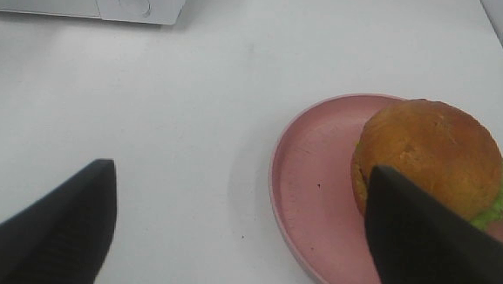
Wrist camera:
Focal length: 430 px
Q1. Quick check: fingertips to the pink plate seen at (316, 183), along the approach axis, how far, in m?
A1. ~0.231 m

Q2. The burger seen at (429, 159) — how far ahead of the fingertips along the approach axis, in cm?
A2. ~15.6 cm

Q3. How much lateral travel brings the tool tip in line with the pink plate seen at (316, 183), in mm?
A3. 68 mm to the right

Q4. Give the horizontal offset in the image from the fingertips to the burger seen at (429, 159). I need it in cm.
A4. 12.8 cm to the right

